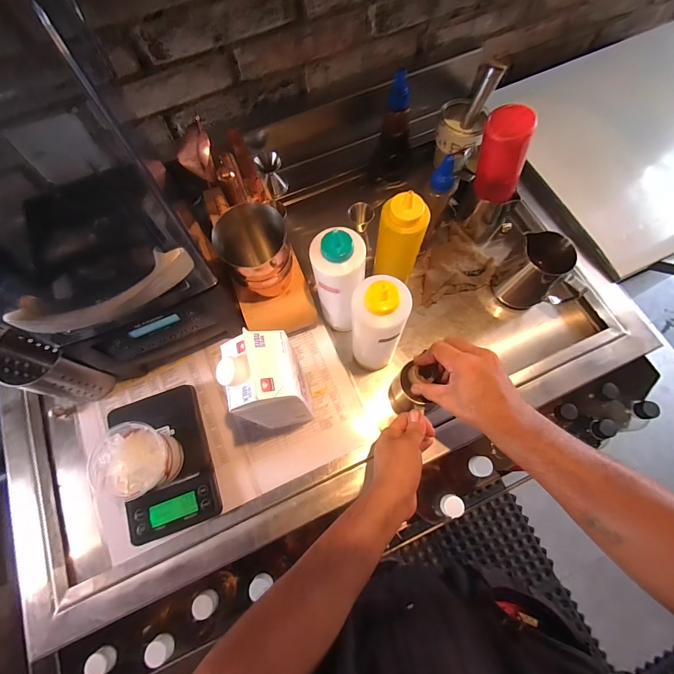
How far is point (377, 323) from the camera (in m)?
0.45
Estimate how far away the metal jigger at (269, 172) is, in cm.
65.6
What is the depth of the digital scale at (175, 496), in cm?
50.6
